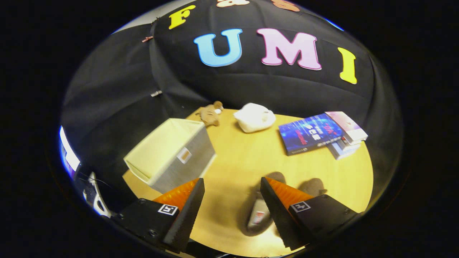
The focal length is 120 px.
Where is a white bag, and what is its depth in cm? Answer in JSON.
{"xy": [255, 117], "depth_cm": 49.9}
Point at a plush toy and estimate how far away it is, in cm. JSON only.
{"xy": [211, 113], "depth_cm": 65.5}
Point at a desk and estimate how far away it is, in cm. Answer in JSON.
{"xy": [243, 157], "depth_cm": 44.5}
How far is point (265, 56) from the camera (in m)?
0.512
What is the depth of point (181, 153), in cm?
28.2
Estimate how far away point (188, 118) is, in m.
0.795
